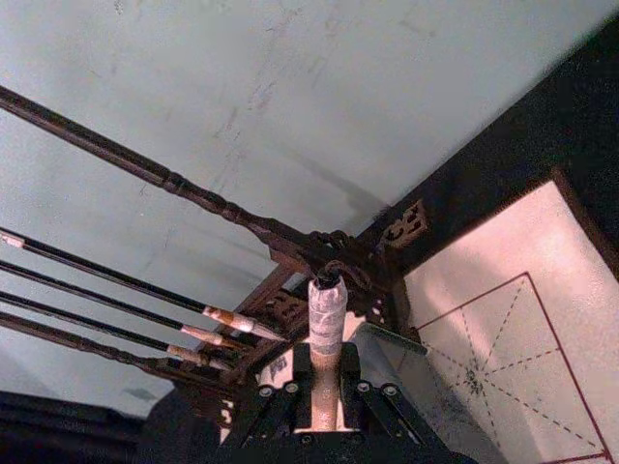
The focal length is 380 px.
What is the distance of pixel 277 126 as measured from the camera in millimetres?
337

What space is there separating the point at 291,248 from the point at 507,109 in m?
0.22

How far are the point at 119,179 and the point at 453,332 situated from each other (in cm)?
34.0

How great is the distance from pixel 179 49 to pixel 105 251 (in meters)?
0.29

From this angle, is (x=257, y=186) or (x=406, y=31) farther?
(x=257, y=186)

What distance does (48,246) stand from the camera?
26.8cm

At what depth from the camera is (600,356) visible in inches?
7.26

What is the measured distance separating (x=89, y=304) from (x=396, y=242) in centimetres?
47.4

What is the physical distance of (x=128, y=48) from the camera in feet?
0.94

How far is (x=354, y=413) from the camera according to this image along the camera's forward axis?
14.6 cm

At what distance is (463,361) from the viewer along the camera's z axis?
0.25m

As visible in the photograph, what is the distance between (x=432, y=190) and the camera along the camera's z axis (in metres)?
0.35

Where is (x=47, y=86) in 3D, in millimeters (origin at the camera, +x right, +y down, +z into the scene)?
(-215, -121, 312)

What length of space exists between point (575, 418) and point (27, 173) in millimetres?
483

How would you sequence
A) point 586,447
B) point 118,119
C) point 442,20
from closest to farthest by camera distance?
1. point 586,447
2. point 442,20
3. point 118,119

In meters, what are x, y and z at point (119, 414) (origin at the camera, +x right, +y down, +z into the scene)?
(-0.471, 0.457, 0.947)

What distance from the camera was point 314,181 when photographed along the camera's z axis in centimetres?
38.3

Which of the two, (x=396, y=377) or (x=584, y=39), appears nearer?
(x=396, y=377)

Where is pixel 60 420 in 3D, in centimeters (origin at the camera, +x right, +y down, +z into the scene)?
(-57.2, 43.7, 87.3)

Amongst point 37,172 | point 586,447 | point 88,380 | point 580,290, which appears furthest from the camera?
point 88,380

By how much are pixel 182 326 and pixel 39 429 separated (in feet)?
2.63

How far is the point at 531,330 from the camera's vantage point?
8.56 inches
